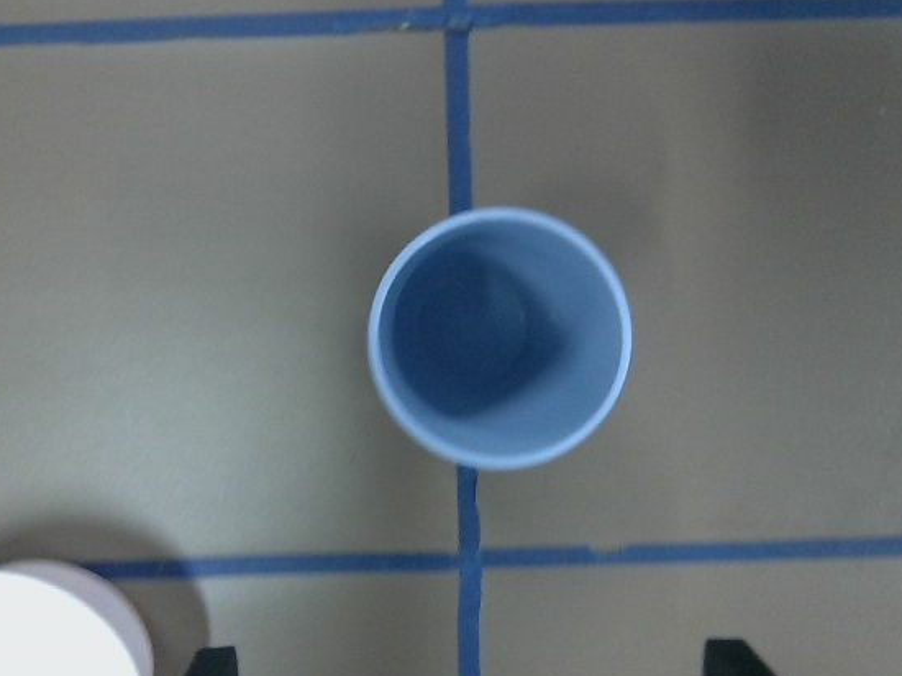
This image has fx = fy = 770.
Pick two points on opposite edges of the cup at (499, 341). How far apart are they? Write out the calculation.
True span ≈ 8.5 cm
Edge pixels: (499, 209), (499, 468)
Span in the image = 468 - 209 = 259 px
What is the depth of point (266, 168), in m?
0.324
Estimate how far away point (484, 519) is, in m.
0.351
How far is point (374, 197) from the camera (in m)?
0.326
